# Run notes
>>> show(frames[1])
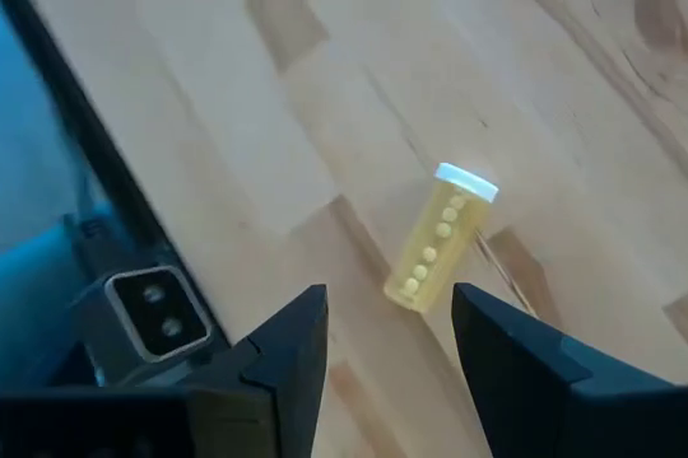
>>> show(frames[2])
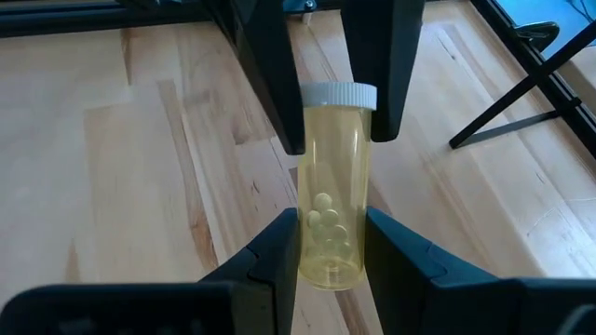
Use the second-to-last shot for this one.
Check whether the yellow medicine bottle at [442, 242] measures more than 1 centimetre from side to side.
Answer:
yes
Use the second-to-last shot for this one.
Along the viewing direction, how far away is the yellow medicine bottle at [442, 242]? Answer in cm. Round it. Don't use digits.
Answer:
nineteen centimetres
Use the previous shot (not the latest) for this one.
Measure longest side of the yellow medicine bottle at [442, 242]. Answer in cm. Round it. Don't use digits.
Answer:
seven centimetres
